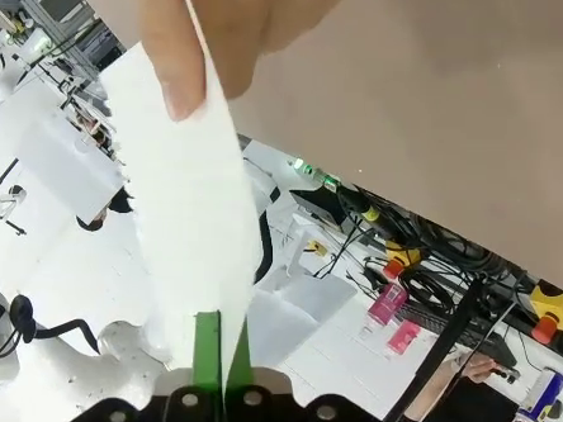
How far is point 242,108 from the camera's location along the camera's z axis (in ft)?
2.098

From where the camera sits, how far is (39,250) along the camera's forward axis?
2.800m

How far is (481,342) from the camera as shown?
98.0cm

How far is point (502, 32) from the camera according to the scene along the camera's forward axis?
0.233 metres

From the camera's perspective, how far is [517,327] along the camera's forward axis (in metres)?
0.847

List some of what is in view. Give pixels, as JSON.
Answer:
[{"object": "smooth white paper sheet", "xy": [183, 197]}]

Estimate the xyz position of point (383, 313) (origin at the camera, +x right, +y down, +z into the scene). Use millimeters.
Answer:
(265, 263, 1150)

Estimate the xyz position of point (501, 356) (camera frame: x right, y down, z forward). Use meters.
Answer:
(0.526, 0.340, 0.970)

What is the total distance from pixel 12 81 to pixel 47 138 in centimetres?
46.7

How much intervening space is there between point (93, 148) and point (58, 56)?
614 mm

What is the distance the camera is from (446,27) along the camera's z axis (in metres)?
0.263

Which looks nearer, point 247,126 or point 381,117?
point 381,117

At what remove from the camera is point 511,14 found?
0.217 meters

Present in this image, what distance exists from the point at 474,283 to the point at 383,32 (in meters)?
0.557

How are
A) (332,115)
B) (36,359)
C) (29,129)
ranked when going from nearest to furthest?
(332,115) → (36,359) → (29,129)

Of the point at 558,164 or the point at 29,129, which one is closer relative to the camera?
the point at 558,164

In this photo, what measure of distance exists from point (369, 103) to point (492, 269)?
498mm

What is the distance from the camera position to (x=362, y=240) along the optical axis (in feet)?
3.680
